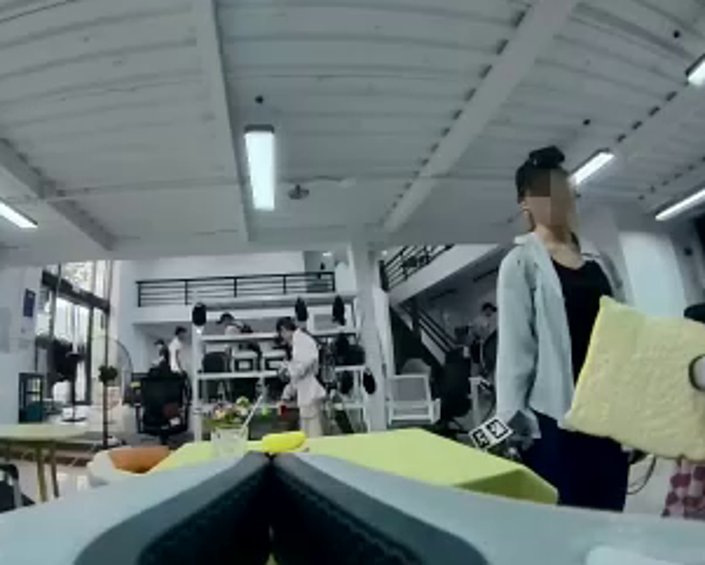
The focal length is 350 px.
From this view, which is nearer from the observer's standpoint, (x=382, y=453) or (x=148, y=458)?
(x=382, y=453)

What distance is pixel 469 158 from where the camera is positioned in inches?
137.19

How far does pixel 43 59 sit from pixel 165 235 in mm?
2933

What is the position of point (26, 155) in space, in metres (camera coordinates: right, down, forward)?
(-2.733, -1.128, 2.119)

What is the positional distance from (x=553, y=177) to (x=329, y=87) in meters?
1.857

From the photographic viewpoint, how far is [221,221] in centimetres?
405.9

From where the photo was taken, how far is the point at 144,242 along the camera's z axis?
4080 millimetres

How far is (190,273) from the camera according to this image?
4.851m

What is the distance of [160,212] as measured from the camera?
3.555m

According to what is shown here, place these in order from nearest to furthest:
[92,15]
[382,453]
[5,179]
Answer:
[382,453] < [92,15] < [5,179]

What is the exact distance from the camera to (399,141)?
3099mm

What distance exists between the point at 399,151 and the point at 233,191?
1633 mm

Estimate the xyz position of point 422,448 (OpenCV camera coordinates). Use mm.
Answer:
(200, 442, 914)

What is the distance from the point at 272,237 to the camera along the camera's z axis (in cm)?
446.8

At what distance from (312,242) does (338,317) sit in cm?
119.1

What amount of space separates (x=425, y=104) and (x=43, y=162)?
3326mm

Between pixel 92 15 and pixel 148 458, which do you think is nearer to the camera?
pixel 92 15

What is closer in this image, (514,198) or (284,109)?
(284,109)

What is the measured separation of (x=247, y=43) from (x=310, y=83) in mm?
551

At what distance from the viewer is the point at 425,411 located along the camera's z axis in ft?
12.003

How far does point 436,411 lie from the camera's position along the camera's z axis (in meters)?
3.723

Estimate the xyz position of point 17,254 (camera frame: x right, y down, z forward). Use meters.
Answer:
(-4.412, -0.386, 3.380)

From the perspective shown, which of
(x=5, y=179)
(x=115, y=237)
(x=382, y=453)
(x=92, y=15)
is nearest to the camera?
(x=382, y=453)
